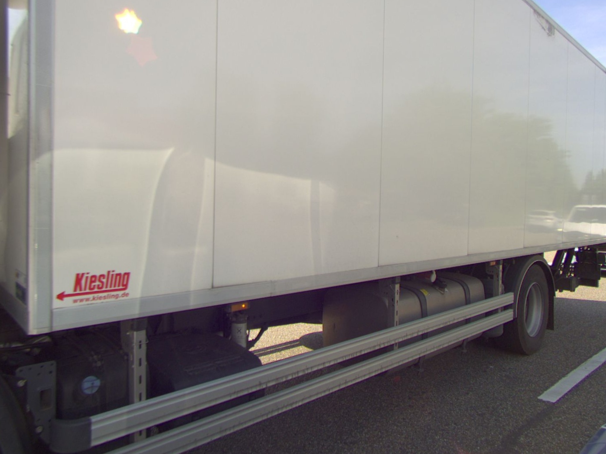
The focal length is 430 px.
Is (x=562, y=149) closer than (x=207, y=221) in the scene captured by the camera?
No

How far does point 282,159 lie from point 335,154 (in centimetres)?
50

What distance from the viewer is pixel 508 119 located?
4.14 metres

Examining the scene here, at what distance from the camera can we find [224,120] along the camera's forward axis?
184 centimetres

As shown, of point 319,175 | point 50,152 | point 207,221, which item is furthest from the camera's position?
point 319,175

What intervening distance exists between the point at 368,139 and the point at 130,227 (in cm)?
161

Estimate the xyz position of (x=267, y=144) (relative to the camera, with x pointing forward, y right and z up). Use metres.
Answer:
(1.99, -0.17, 0.37)

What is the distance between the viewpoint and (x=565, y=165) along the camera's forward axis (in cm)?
525

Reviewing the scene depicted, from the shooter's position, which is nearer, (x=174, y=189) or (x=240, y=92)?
(x=174, y=189)

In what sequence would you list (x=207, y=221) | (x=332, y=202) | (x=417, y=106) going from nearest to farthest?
1. (x=207, y=221)
2. (x=332, y=202)
3. (x=417, y=106)

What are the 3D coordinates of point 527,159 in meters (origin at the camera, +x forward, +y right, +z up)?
(4.51, 2.25, 0.67)

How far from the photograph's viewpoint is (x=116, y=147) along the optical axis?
1.59 meters

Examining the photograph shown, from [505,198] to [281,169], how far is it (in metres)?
2.86

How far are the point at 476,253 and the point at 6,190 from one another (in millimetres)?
3475

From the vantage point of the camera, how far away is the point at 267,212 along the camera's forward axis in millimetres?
1971

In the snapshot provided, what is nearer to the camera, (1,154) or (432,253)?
(1,154)

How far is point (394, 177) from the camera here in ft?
9.53

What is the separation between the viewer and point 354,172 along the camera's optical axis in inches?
104

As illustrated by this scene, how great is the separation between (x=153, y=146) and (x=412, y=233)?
1.98 meters

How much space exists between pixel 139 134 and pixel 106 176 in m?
0.23

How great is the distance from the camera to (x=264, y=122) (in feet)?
6.35

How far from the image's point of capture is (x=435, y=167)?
129 inches

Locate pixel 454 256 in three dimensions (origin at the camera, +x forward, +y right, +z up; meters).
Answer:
(3.36, 1.14, -0.21)
